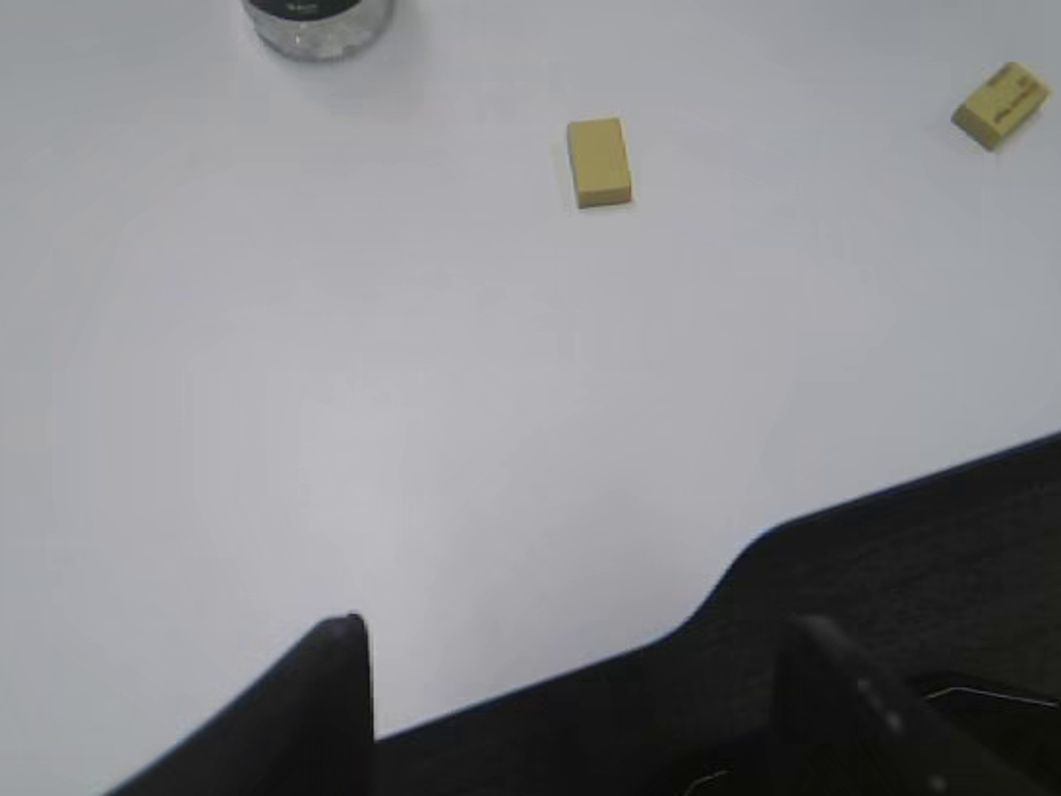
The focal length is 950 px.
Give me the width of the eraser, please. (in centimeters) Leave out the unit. 2.2
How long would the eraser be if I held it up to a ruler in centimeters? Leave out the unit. 3.5
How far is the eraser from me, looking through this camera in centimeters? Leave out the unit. 37.1
